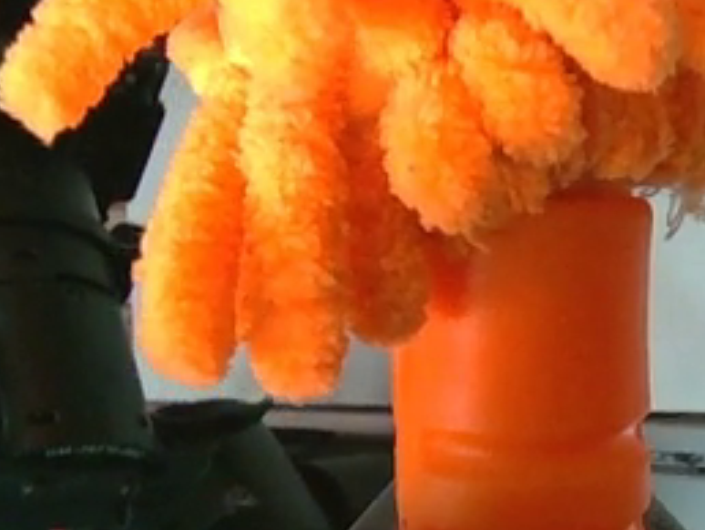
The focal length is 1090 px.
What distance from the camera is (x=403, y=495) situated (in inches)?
4.03

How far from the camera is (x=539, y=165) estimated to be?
81mm

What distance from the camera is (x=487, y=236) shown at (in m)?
0.091

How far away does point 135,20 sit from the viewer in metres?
0.088

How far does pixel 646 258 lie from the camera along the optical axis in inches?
3.89

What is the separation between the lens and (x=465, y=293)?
0.305ft

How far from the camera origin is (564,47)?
7.8cm

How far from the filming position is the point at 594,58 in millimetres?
76

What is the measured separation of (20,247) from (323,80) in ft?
0.772

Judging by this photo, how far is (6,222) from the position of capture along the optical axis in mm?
304

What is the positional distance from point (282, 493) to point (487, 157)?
307 mm

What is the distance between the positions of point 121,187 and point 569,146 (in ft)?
0.992

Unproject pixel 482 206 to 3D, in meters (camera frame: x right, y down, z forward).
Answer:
(0.010, -0.004, 0.080)

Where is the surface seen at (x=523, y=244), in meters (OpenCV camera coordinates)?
(0.014, -0.002, 0.091)

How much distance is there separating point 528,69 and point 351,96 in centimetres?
1.4

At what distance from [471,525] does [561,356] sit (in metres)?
0.017

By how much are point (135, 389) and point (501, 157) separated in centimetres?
23.5

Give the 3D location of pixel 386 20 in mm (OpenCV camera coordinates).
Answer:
(3, -18, 81)
